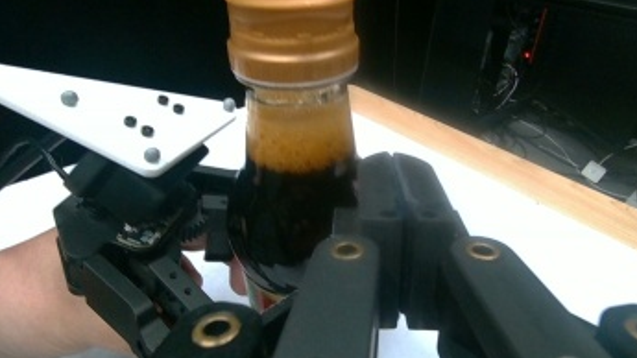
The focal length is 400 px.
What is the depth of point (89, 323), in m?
0.180
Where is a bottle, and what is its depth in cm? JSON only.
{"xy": [292, 45], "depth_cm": 11.1}
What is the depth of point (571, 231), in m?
0.388
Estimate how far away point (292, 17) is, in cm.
10.7
